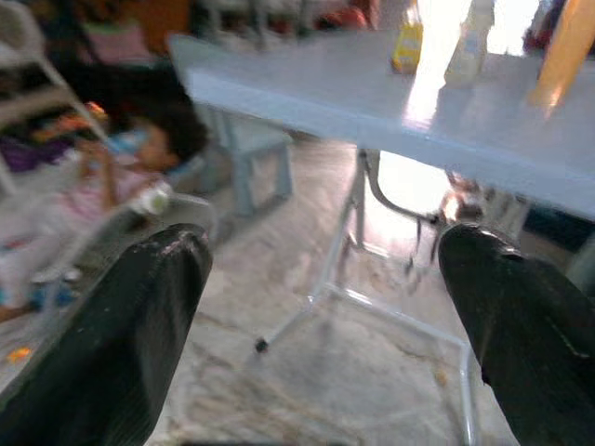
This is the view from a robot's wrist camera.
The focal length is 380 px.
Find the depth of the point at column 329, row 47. I'd estimate 89.7 cm.
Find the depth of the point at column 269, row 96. I'd estimate 57.6 cm.
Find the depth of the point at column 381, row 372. I'd estimate 100.9 cm.
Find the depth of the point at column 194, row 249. I'd estimate 9.0 cm.
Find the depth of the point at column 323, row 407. I'd estimate 92.5 cm.
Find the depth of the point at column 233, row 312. I'd estimate 113.2 cm.
